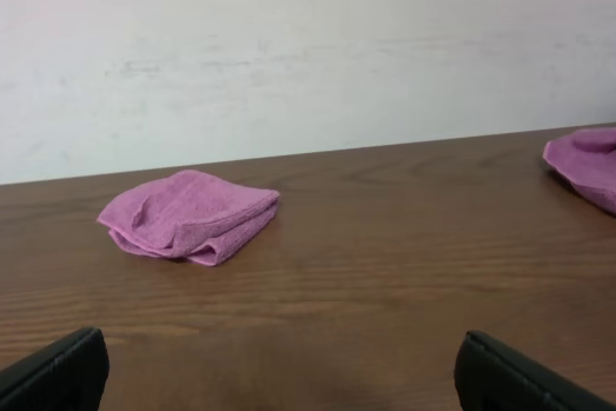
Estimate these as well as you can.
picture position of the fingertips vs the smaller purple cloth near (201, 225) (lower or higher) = lower
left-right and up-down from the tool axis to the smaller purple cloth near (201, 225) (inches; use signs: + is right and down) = -3.0, 4.4
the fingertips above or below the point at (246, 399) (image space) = above
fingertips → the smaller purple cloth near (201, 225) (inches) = 12.0
